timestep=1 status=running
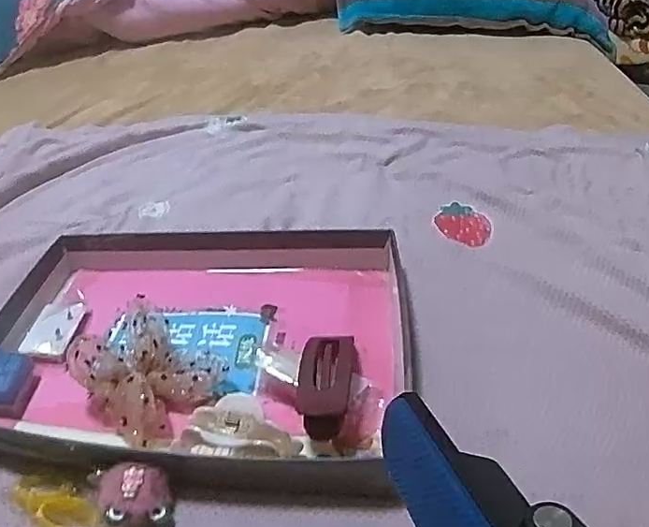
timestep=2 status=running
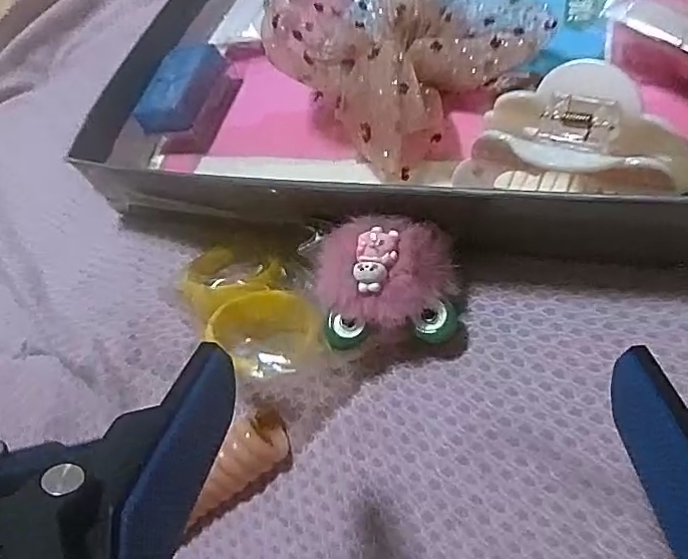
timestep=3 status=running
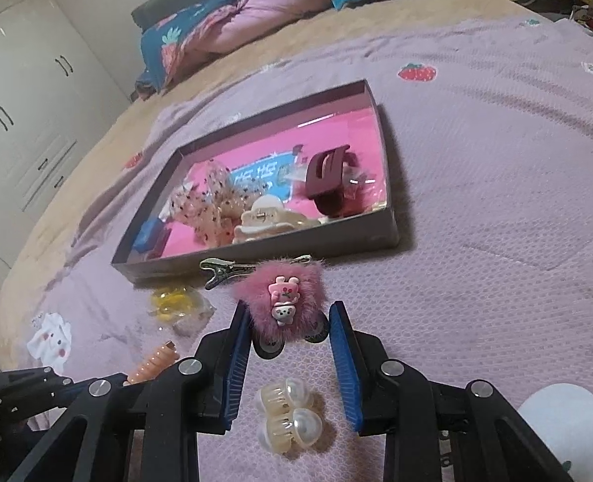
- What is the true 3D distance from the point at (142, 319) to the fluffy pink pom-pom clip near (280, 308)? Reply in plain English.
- The distance of the point at (142, 319) from the fluffy pink pom-pom clip near (280, 308) is about 23.4 cm.
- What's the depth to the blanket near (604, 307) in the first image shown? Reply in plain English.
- Looking through the camera, the blanket near (604, 307) in the first image shown is about 42.7 cm away.
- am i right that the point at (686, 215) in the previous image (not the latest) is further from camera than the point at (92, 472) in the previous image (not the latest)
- Yes
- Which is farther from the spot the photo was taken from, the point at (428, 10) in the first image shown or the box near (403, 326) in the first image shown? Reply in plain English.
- Of the point at (428, 10) in the first image shown and the box near (403, 326) in the first image shown, the one farther from the camera is the point at (428, 10) in the first image shown.
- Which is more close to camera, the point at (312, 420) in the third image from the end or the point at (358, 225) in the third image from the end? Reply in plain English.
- Of the point at (312, 420) in the third image from the end and the point at (358, 225) in the third image from the end, the lower depth value goes to the point at (312, 420) in the third image from the end.
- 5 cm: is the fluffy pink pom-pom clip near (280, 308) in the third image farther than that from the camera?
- Yes
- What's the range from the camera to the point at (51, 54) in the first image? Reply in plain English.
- The point at (51, 54) in the first image lies at roughly 129.7 cm from the camera.
